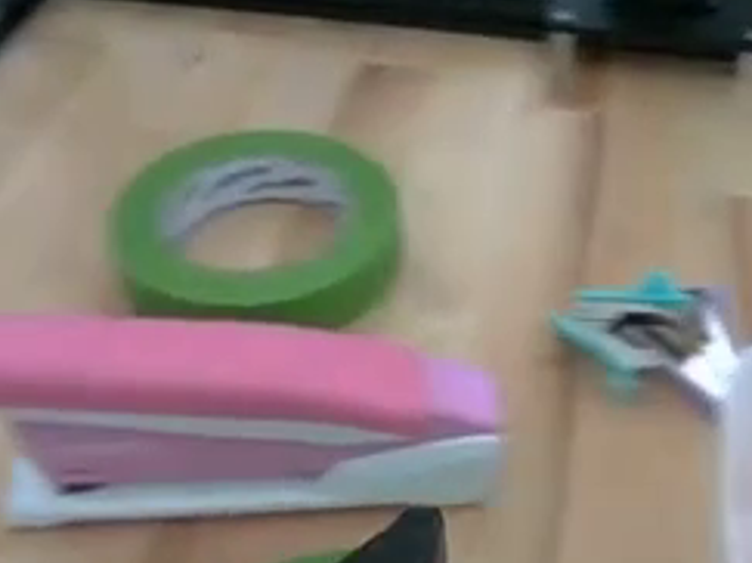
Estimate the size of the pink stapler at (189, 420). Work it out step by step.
Actual span ≈ 15.0 cm
Edges: (10, 420), (499, 420)
Apparent span = 499 - 10 = 489 px
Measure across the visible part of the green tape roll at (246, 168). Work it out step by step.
Actual span ≈ 11.9 cm
Edges: (113, 216), (401, 235)
Apparent span = sqrt((401 - 113)^2 + (235 - 216)^2) = 289 px
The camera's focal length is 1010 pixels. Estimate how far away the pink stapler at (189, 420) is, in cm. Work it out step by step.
Distance = focal length * actual span / apparent span = 1010 * 15.0 / 489 = 31.0 cm
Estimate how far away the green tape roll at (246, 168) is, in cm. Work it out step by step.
Distance = focal length * actual span / apparent span = 1010 * 11.9 / 289 = 41.6 cm
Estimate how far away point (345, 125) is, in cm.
51.5
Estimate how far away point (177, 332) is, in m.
0.310
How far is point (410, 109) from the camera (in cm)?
52.8
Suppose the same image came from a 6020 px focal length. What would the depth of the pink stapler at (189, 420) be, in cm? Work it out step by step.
Distance = focal length * actual span / apparent span = 6020 * 15.0 / 489 = 184.7 cm
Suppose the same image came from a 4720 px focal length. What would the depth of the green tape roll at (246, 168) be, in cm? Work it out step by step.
Distance = focal length * actual span / apparent span = 4720 * 11.9 / 289 = 194.4 cm
